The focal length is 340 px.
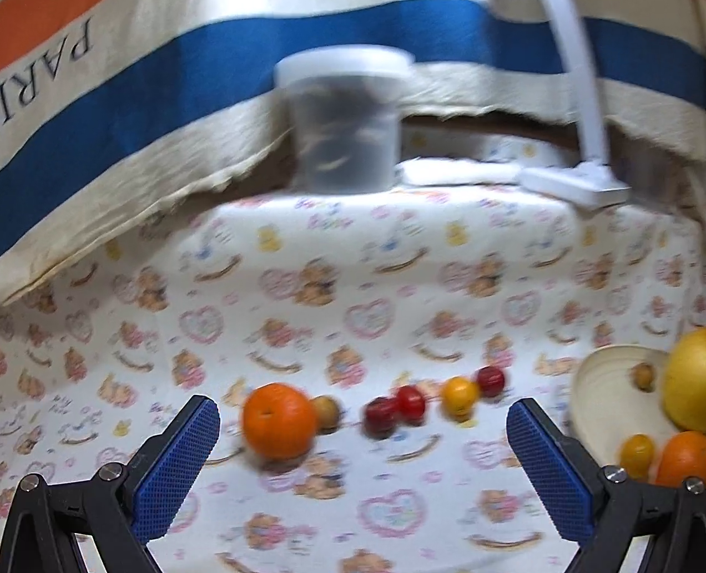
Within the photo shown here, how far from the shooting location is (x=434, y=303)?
0.259 m

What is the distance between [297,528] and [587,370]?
248 millimetres

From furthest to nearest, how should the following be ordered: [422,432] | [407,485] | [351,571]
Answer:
1. [422,432]
2. [407,485]
3. [351,571]

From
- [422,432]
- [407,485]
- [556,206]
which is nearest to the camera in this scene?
[407,485]

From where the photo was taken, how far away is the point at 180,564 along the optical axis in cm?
11.7

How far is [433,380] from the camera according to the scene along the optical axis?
264mm

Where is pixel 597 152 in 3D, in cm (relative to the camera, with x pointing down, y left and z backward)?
(-14.4, -25.5, -27.0)

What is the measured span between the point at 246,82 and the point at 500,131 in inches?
10.66

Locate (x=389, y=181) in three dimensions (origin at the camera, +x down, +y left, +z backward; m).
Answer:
(-0.081, -0.027, -0.251)

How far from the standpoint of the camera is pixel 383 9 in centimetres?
22.3

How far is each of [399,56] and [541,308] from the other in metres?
0.238

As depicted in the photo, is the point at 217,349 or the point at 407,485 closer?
the point at 407,485

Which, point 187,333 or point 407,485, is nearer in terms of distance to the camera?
point 407,485

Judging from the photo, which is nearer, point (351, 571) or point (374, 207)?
point (351, 571)

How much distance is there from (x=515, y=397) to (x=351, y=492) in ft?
0.494

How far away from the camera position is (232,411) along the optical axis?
23.7 centimetres

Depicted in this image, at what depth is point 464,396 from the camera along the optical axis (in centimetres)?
22.0

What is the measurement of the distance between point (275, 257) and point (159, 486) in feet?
0.600

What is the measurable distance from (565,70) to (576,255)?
19.0cm

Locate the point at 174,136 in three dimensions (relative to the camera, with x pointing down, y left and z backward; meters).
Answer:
(-0.095, 0.112, -0.178)

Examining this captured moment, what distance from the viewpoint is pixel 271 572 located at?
0.122 metres

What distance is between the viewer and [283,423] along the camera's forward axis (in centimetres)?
18.5

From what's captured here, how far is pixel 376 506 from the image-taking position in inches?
6.39
